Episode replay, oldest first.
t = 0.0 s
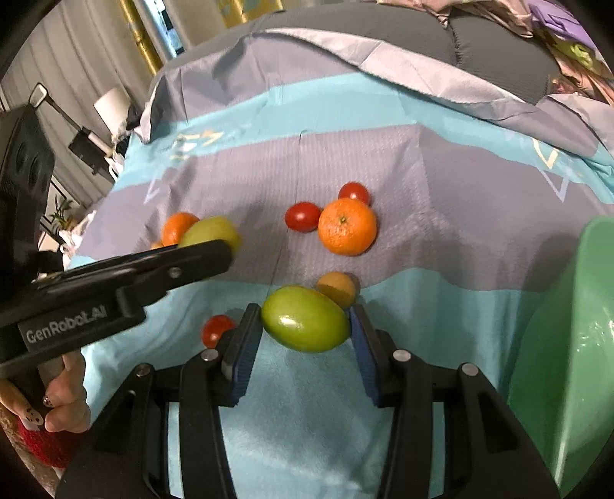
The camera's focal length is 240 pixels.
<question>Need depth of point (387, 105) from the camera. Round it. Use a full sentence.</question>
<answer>The image puts point (387, 105) at a depth of 0.30 metres.</answer>
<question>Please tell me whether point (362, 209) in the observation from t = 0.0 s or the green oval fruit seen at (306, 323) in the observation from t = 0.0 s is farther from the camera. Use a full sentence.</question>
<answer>Comparing how far point (362, 209) in the observation from t = 0.0 s and the green oval fruit seen at (306, 323) in the observation from t = 0.0 s are from the camera, the farther is point (362, 209) in the observation from t = 0.0 s.</answer>
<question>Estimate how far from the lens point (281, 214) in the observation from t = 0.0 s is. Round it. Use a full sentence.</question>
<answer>From where the picture was taken, point (281, 214) in the observation from t = 0.0 s is about 0.22 metres away.</answer>
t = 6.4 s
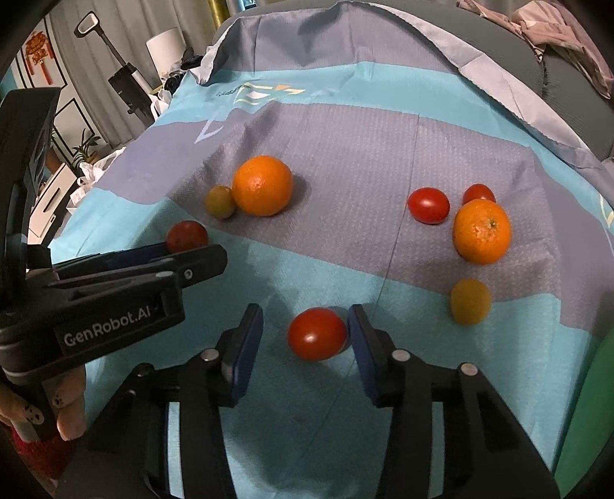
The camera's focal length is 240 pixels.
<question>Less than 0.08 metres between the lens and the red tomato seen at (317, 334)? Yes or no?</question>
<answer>No</answer>
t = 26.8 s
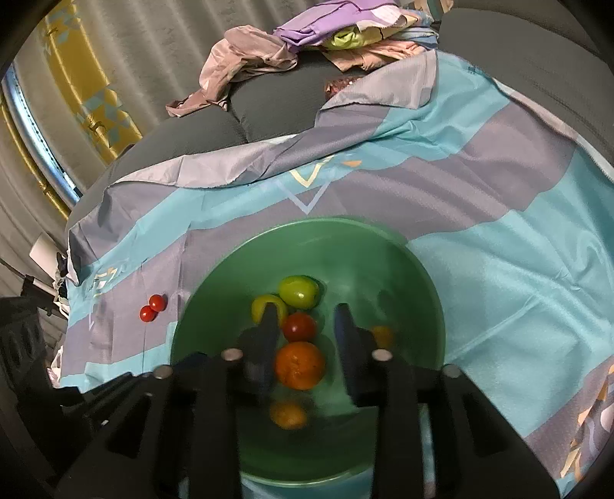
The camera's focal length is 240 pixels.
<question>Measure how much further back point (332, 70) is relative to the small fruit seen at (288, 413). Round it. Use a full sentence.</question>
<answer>The front-to-back separation from the small fruit seen at (288, 413) back to point (332, 70) is 0.30 metres.</answer>
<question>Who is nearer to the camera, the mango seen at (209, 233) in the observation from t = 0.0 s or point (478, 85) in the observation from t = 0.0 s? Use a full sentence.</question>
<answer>Between point (478, 85) in the observation from t = 0.0 s and the mango seen at (209, 233) in the observation from t = 0.0 s, the nearer to the camera turns out to be the mango seen at (209, 233) in the observation from t = 0.0 s.</answer>
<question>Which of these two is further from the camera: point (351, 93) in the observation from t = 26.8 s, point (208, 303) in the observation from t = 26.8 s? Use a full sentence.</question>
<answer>Looking at point (351, 93) in the observation from t = 26.8 s and point (208, 303) in the observation from t = 26.8 s, the one further back is point (351, 93) in the observation from t = 26.8 s.</answer>
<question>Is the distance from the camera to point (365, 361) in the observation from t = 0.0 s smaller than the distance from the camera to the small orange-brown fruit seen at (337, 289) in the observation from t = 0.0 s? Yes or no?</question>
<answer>Yes</answer>
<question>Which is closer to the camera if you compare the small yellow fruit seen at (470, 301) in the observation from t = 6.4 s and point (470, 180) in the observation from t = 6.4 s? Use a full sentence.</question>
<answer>The small yellow fruit seen at (470, 301) in the observation from t = 6.4 s and point (470, 180) in the observation from t = 6.4 s differ in depth, and the closer of them is the small yellow fruit seen at (470, 301) in the observation from t = 6.4 s.</answer>
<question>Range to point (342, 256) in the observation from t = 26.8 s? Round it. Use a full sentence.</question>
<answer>The distance from the camera to point (342, 256) in the observation from t = 26.8 s comes out to 0.22 metres.</answer>
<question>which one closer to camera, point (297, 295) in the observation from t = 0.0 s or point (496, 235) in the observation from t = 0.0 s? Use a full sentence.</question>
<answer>Out of point (297, 295) in the observation from t = 0.0 s and point (496, 235) in the observation from t = 0.0 s, closest to the camera is point (297, 295) in the observation from t = 0.0 s.</answer>
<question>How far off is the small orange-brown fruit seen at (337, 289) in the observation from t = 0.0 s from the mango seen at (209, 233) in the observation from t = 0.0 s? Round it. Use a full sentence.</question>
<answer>The direct distance between the mango seen at (209, 233) in the observation from t = 0.0 s and the small orange-brown fruit seen at (337, 289) in the observation from t = 0.0 s works out to 0.09 metres.</answer>
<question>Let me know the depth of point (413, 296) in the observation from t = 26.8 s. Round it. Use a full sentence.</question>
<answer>The z-distance from the camera to point (413, 296) in the observation from t = 26.8 s is 0.16 metres.</answer>
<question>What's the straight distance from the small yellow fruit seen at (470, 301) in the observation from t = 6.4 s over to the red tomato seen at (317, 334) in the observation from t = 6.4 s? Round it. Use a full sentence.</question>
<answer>The distance of the small yellow fruit seen at (470, 301) in the observation from t = 6.4 s from the red tomato seen at (317, 334) in the observation from t = 6.4 s is about 0.08 metres.</answer>
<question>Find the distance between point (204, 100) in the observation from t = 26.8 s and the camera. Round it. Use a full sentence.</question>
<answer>The distance from the camera to point (204, 100) in the observation from t = 26.8 s comes out to 0.48 metres.</answer>
